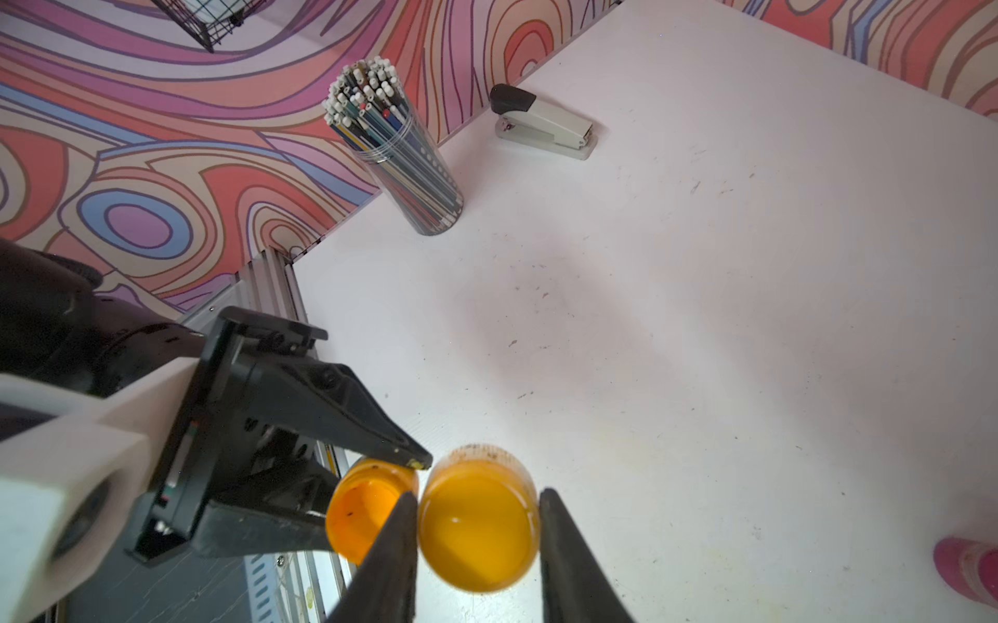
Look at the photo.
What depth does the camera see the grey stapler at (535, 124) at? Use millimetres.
457mm
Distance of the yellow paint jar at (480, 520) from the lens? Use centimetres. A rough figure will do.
9cm
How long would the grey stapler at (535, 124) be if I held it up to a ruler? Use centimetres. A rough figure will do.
15cm
